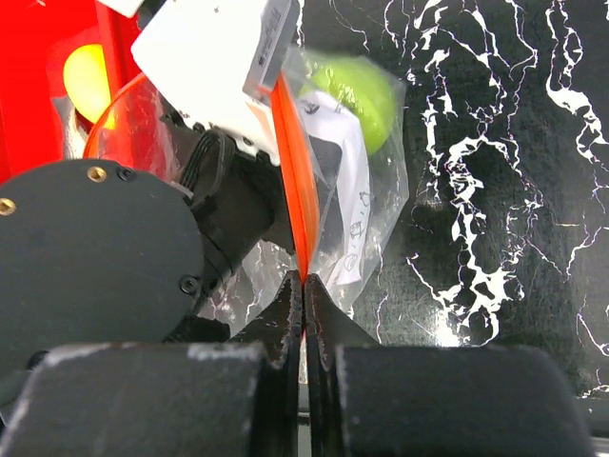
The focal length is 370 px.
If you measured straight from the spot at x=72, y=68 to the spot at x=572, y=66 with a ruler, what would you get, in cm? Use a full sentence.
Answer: As the crow flies, the spot at x=72, y=68 to the spot at x=572, y=66 is 43.9 cm.
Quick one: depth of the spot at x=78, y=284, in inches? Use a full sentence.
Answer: The range from the camera to the spot at x=78, y=284 is 3.7 in.
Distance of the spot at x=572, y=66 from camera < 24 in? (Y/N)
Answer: Y
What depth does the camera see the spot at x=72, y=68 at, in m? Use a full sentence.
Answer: The spot at x=72, y=68 is at a depth of 0.361 m.
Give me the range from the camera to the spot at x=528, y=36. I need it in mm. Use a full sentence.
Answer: The distance between the lens and the spot at x=528, y=36 is 284 mm.
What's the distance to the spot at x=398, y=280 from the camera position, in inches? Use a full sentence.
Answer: Along the camera's viewing axis, the spot at x=398, y=280 is 13.1 in out.
